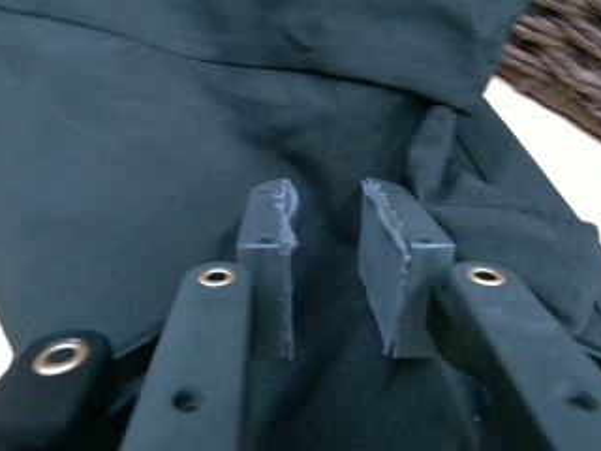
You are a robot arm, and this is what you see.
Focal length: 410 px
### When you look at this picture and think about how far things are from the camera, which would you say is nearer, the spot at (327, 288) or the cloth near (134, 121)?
The spot at (327, 288)

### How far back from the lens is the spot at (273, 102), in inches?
7.1 inches

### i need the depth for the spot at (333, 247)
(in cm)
15.5 centimetres

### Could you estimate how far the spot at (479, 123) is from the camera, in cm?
18.7 centimetres

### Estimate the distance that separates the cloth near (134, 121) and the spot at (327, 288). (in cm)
11.2 centimetres

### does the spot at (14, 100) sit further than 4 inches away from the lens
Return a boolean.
True

